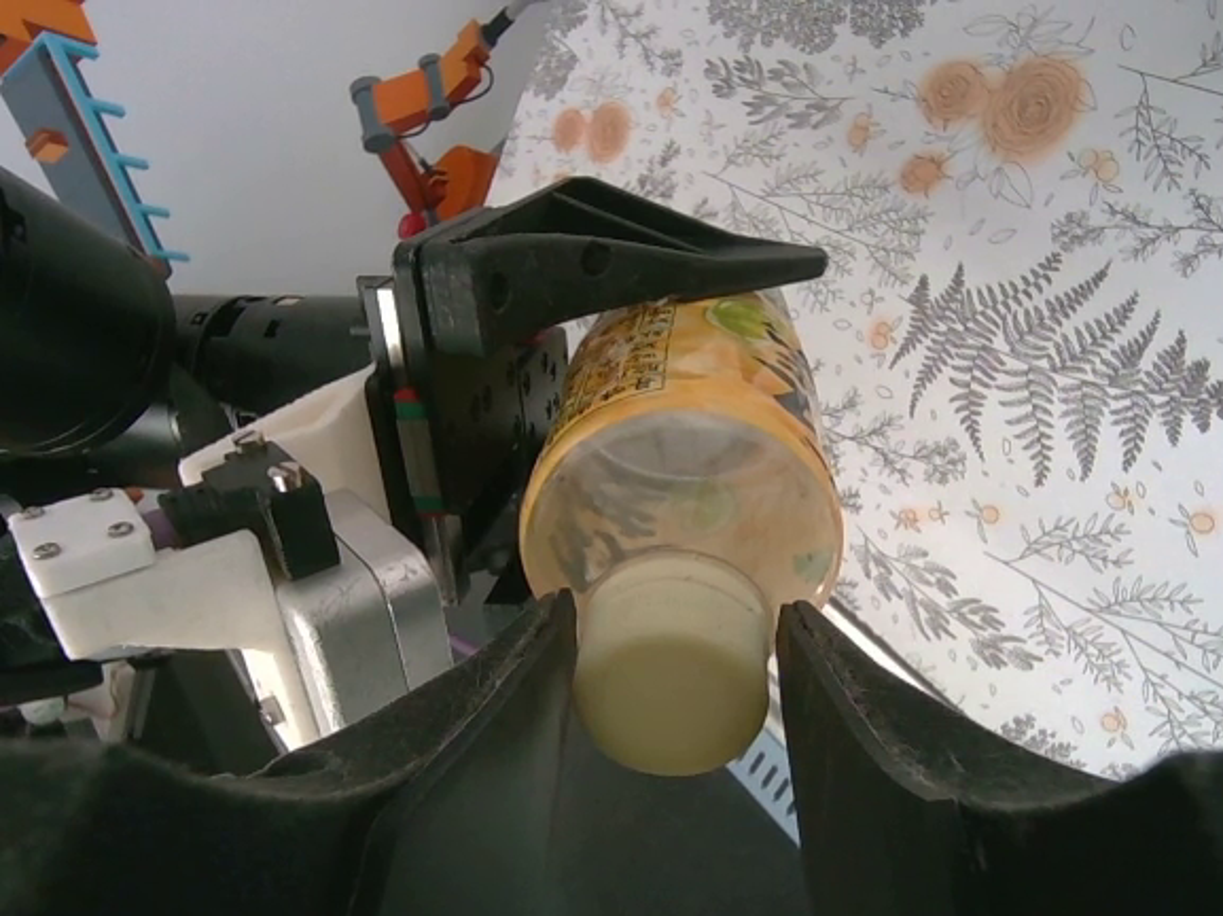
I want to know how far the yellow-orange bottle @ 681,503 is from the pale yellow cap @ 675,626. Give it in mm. 34 mm
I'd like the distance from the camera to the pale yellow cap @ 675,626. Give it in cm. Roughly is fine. 13 cm
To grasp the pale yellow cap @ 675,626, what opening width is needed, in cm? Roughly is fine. 3 cm
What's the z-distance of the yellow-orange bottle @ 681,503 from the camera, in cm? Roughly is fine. 16 cm
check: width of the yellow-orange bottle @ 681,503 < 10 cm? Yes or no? yes
